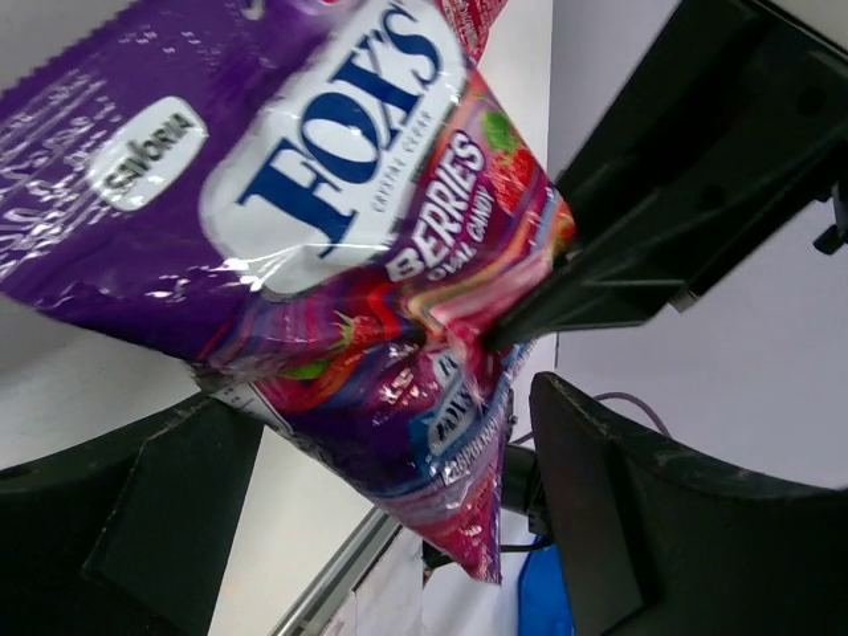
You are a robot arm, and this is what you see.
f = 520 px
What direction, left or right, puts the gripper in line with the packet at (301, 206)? Should be left.
